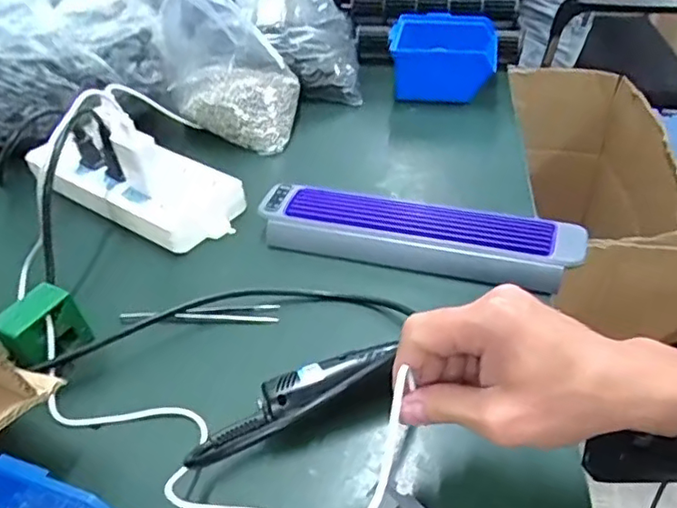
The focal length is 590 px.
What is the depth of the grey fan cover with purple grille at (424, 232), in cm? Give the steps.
Opposite edges: (259, 207), (581, 264)
True size parallel to the image plane ≈ 30.1 cm
Size in the image = sqrt((581 - 259)^2 + (264 - 207)^2) = 327 px
Distance = focal length * true size / size in the image = 590 * 30.1 / 327 = 54.3 cm
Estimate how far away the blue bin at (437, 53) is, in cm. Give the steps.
Opposite edges: (390, 53), (497, 53)
True size parallel to the image plane ≈ 14.0 cm
Size in the image = 497 - 390 = 107 px
Distance = focal length * true size / size in the image = 590 * 14.0 / 107 = 77.2 cm
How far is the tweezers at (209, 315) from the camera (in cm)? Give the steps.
Opposite edges: (119, 314), (278, 314)
True size parallel to the image plane ≈ 13.3 cm
Size in the image = 278 - 119 = 159 px
Distance = focal length * true size / size in the image = 590 * 13.3 / 159 = 49.4 cm
